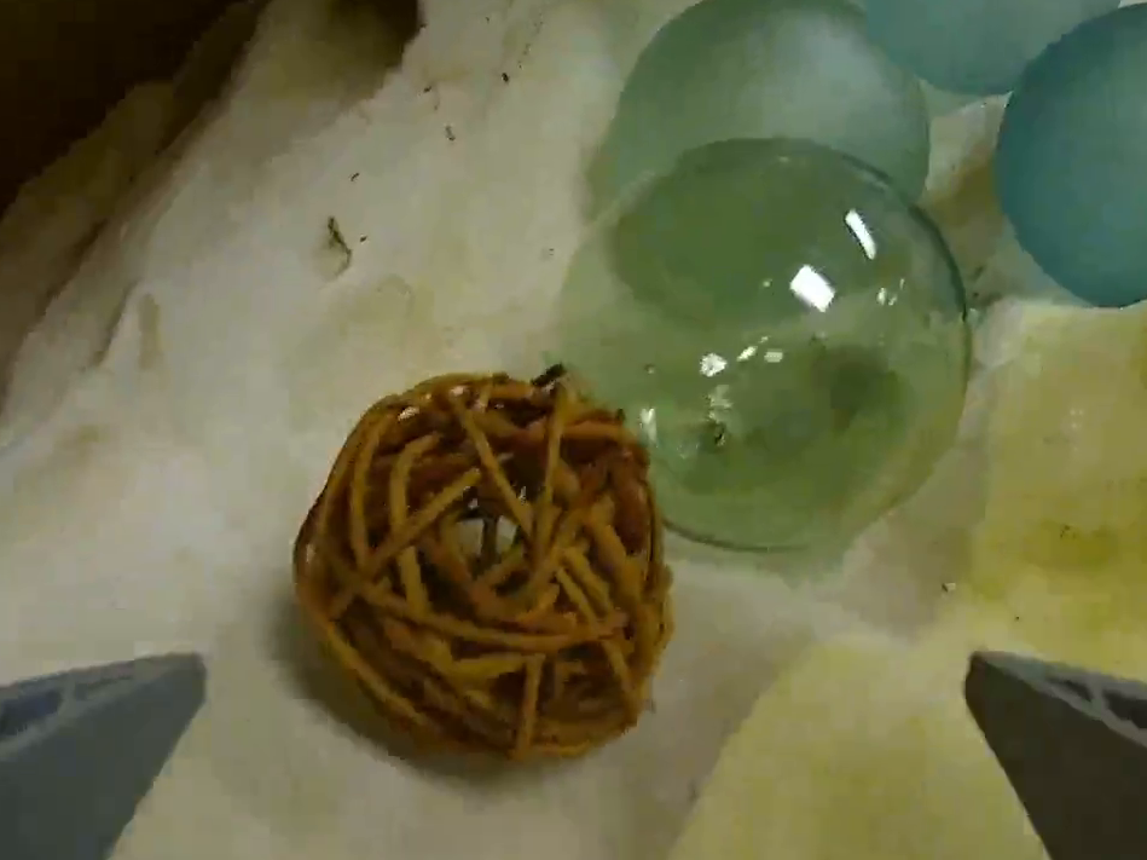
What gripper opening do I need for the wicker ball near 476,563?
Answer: 7.2 cm
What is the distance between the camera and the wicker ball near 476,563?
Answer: 21.7 cm
